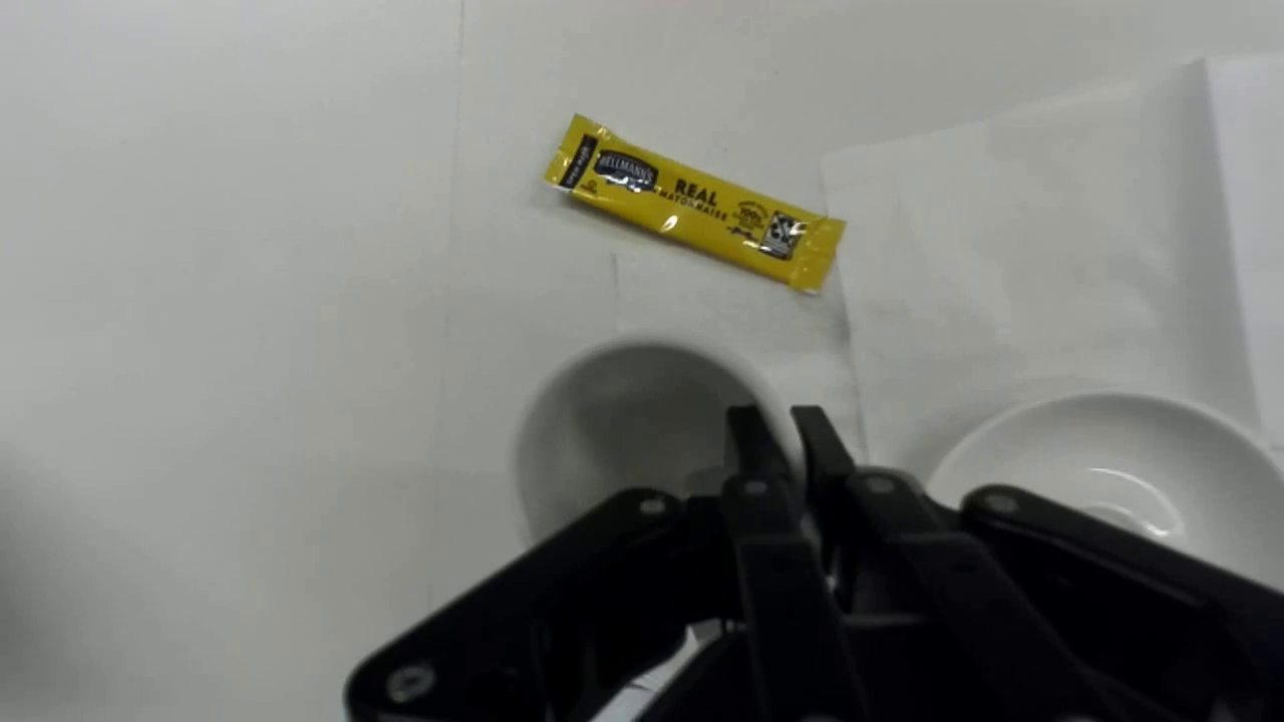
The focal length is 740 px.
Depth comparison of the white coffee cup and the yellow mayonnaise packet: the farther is the yellow mayonnaise packet.
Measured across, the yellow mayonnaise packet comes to 2.7 centimeters.
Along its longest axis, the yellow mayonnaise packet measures 11.1 centimeters.
